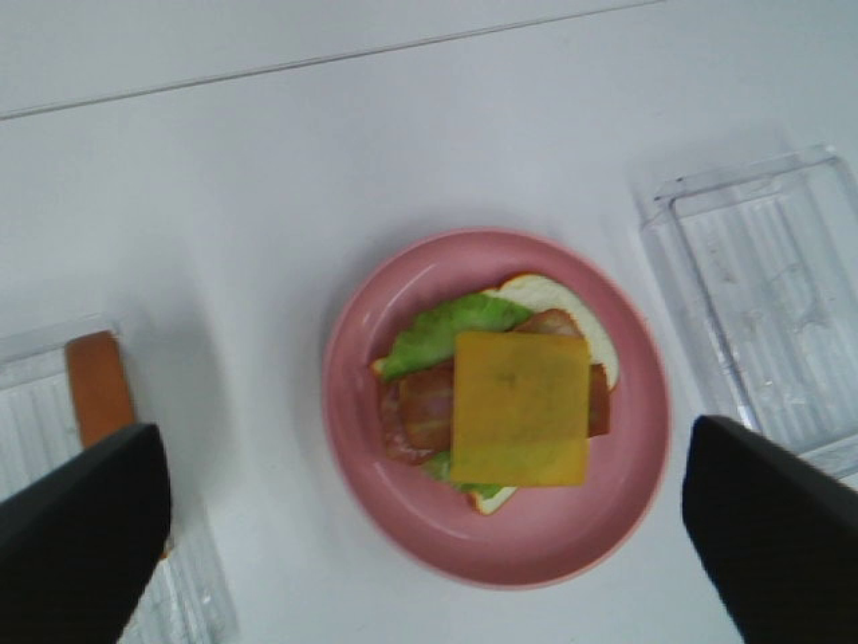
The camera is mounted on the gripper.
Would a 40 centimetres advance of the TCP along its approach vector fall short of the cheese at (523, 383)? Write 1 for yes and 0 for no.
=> 0
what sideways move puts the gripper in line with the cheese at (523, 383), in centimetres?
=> Right 5.9 centimetres
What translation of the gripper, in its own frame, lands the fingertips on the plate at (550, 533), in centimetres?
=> Right 7.6 centimetres, down 19.9 centimetres, forward 21.3 centimetres
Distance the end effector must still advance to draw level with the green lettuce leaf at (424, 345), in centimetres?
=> 24.7 centimetres
